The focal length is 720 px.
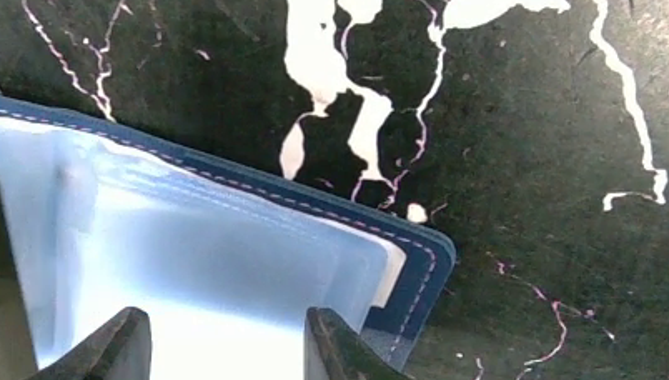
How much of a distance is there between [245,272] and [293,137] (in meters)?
0.030

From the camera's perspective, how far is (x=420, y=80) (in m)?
0.131

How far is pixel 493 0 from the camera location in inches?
4.81

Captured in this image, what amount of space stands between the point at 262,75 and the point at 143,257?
4.7 cm

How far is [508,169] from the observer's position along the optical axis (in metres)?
0.137

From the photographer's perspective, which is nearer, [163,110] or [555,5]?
[555,5]

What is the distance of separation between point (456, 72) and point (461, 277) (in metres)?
0.044

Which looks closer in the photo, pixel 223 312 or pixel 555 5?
pixel 555 5

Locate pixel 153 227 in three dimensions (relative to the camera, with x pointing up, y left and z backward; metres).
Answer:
(-0.008, 0.037, -0.146)

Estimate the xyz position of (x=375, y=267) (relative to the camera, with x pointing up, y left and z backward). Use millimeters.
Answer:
(-16, -8, -146)

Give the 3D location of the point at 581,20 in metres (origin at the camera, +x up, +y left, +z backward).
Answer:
(0.027, -0.039, -0.121)

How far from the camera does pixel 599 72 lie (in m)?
0.125

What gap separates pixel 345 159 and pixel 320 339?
3.7 cm

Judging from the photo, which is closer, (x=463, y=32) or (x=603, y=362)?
(x=463, y=32)

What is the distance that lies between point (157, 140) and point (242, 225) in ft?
0.081

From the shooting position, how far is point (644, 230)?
138 millimetres

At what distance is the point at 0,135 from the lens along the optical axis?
139 mm

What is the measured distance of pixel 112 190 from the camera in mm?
143

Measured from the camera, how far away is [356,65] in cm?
13.2

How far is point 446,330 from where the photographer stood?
0.158 meters

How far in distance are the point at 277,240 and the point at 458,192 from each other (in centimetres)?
3.7
